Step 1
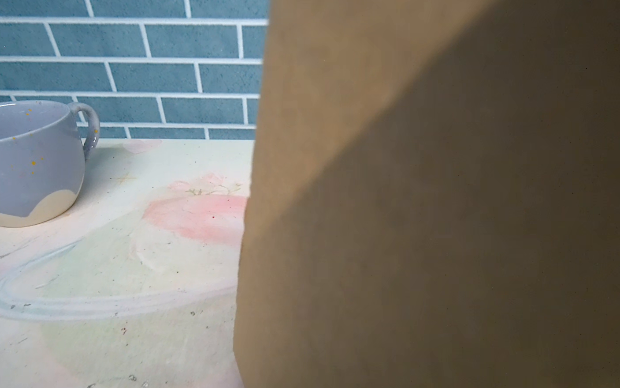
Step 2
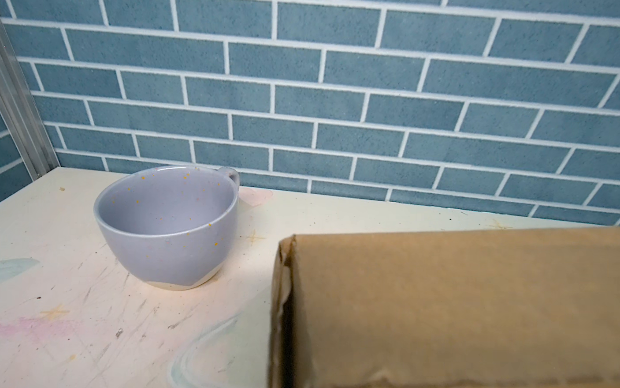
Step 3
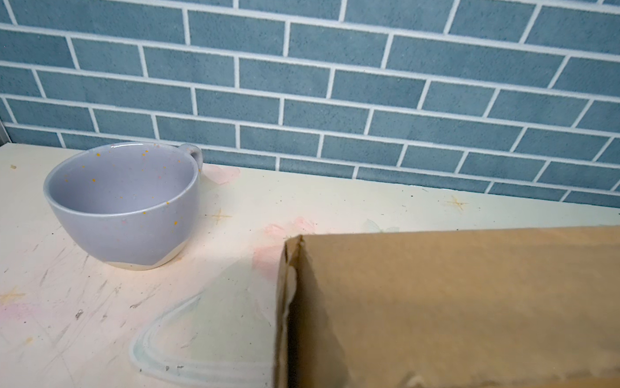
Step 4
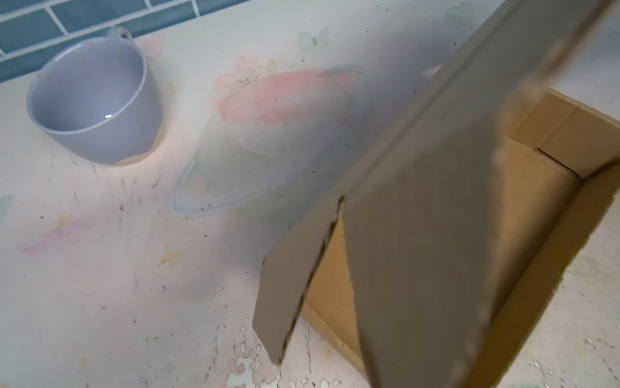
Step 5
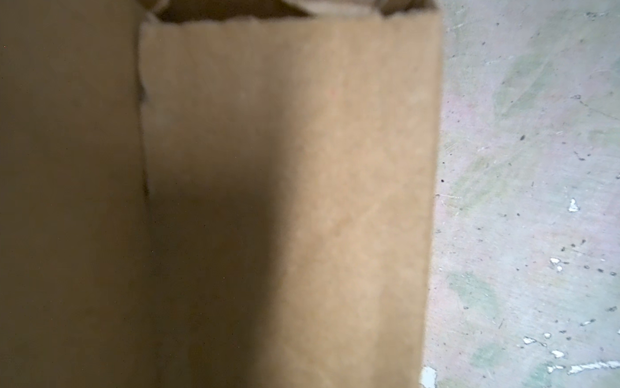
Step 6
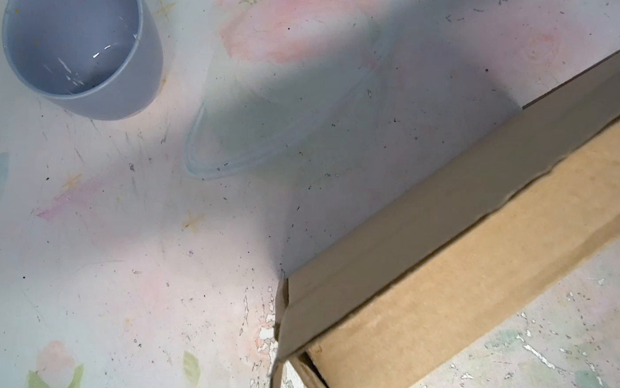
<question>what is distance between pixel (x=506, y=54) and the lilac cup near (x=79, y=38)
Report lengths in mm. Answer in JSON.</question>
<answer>{"estimate_mm": 433}</answer>
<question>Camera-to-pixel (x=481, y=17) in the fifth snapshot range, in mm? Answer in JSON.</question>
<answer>{"estimate_mm": 193}</answer>
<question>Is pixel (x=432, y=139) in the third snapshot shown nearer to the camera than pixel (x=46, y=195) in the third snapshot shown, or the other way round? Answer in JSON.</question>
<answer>{"estimate": "pixel (x=46, y=195) in the third snapshot shown"}</answer>
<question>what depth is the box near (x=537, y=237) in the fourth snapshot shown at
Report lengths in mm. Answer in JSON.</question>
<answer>{"estimate_mm": 289}</answer>
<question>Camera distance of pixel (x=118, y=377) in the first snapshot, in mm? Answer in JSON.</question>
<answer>{"estimate_mm": 144}</answer>
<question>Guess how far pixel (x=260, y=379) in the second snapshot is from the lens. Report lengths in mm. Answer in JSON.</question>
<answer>{"estimate_mm": 207}</answer>
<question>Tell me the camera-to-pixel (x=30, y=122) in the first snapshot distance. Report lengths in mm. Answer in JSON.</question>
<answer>{"estimate_mm": 292}</answer>
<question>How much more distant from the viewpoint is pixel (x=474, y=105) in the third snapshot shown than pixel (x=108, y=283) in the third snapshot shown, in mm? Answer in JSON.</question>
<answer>{"estimate_mm": 214}</answer>
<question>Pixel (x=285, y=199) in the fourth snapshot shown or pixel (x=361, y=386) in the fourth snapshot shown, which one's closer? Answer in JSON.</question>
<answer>{"estimate": "pixel (x=361, y=386) in the fourth snapshot shown"}</answer>
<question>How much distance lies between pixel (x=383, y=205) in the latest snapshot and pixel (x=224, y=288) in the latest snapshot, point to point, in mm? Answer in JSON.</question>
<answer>{"estimate_mm": 176}</answer>
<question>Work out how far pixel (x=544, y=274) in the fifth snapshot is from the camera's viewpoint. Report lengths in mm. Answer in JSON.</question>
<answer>{"estimate_mm": 181}</answer>
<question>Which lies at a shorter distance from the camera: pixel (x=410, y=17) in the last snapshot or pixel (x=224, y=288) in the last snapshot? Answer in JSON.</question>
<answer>{"estimate": "pixel (x=224, y=288) in the last snapshot"}</answer>
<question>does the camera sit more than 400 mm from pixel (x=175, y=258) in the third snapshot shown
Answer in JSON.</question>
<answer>{"estimate": false}</answer>
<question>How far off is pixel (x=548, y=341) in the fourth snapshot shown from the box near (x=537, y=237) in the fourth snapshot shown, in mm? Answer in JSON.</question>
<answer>{"estimate_mm": 87}</answer>
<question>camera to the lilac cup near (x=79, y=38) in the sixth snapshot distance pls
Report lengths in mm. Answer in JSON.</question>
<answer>{"estimate_mm": 305}</answer>
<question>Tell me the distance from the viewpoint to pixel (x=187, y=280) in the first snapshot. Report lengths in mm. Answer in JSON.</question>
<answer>{"estimate_mm": 208}</answer>
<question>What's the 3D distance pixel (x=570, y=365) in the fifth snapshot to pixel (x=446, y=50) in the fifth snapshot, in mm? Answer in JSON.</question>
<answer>{"estimate_mm": 189}</answer>
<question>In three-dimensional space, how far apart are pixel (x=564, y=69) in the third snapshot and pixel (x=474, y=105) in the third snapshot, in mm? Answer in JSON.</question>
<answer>{"estimate_mm": 104}</answer>
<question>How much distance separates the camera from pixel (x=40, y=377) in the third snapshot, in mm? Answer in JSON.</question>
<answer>{"estimate_mm": 173}</answer>
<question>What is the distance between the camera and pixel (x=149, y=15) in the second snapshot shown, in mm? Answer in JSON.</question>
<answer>{"estimate_mm": 389}</answer>
